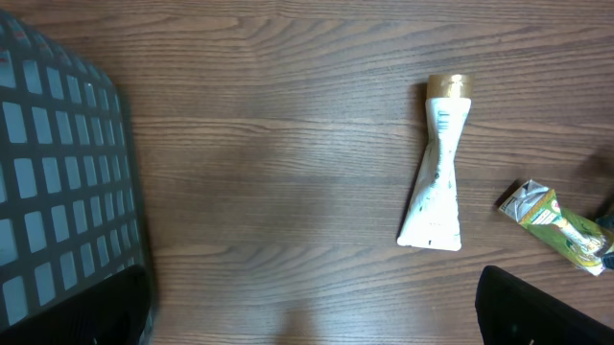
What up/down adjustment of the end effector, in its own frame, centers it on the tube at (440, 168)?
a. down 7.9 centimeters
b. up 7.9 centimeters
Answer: a.
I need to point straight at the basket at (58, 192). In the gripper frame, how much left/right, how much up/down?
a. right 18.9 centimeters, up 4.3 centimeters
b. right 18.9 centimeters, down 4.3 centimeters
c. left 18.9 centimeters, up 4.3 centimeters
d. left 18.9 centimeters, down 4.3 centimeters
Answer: d.
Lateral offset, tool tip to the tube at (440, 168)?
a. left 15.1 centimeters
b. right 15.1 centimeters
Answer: b.
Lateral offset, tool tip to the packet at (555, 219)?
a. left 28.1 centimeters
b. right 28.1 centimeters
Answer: b.
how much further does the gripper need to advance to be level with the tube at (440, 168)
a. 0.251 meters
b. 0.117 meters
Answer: a.
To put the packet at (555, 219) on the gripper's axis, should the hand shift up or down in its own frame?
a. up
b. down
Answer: b.
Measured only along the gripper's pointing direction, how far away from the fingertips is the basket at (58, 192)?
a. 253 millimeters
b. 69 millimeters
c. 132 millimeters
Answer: c.
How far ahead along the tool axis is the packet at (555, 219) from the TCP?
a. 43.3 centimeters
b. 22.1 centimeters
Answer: b.
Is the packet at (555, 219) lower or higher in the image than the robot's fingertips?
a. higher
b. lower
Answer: a.
